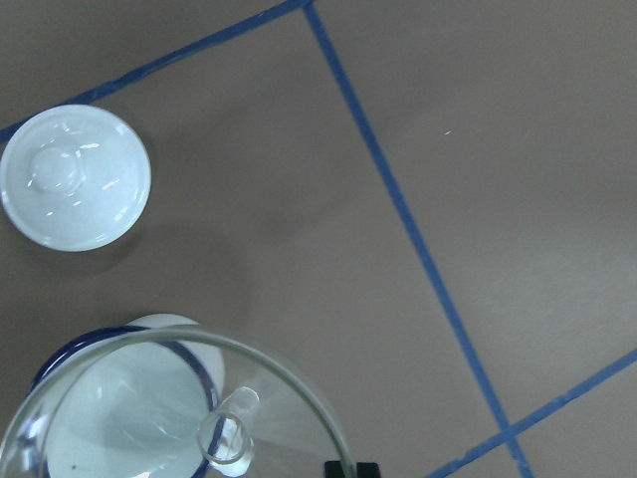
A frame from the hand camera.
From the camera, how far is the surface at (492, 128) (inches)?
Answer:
14.5 inches
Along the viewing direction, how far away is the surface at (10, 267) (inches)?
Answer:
13.3 inches
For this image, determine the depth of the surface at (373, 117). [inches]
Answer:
14.1 inches
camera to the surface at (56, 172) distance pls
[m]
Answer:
0.322 metres
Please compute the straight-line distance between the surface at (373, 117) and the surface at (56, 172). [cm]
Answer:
23.4 centimetres
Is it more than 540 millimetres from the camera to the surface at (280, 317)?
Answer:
No
